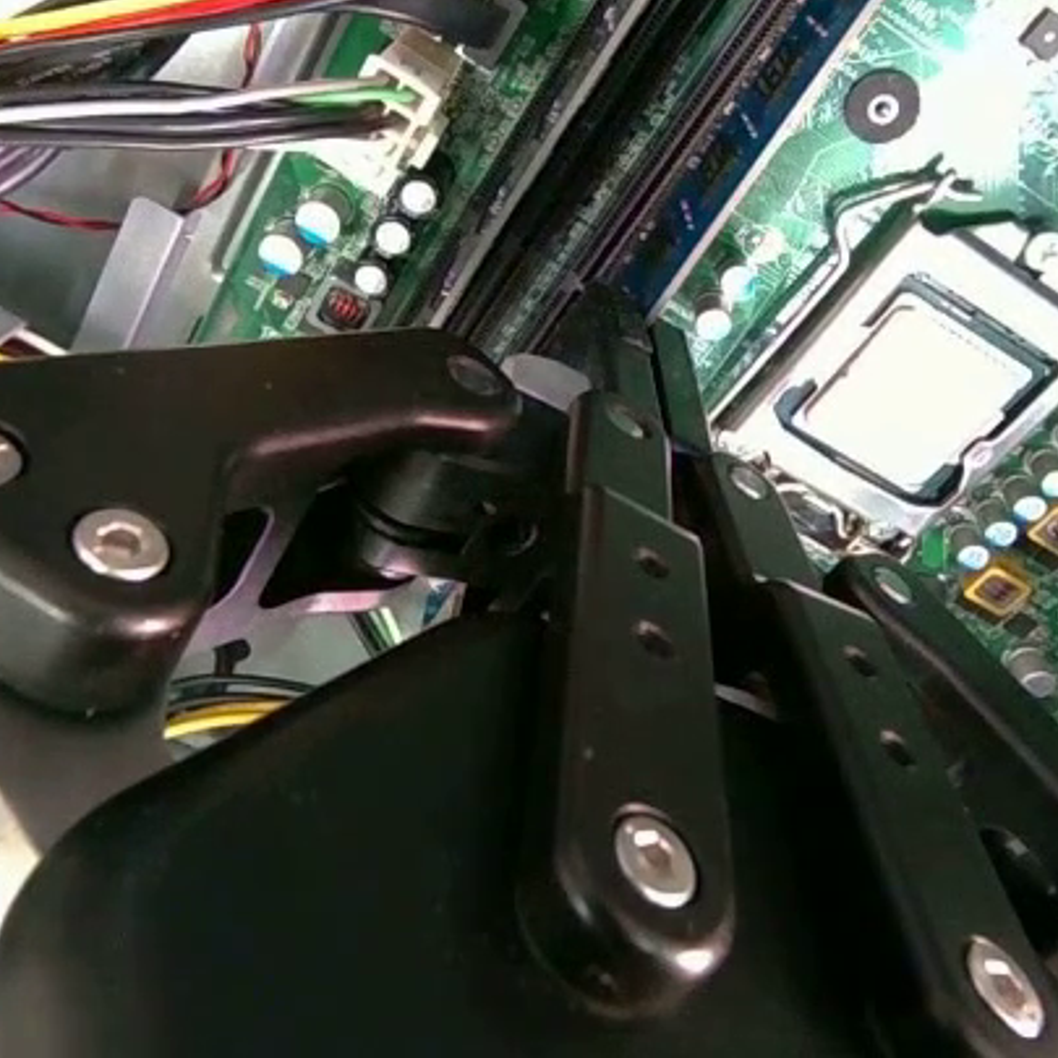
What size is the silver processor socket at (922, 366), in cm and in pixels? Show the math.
True span: about 6.1 cm
Edge pixels: (825, 499), (1025, 228)
Apparent span = sqrt((1025 - 825)^2 + (499 - 228)^2) = 337 px
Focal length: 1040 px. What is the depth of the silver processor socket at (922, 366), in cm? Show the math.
Depth = focal length * true span / apparent span = 1040 * 6.1 / 337 = 18.8 cm
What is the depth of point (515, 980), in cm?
6.1
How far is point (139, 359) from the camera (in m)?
0.093
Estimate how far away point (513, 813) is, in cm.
7.2
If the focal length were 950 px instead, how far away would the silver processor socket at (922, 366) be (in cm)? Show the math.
Depth = focal length * true span / apparent span = 950 * 6.1 / 337 = 17.2 cm
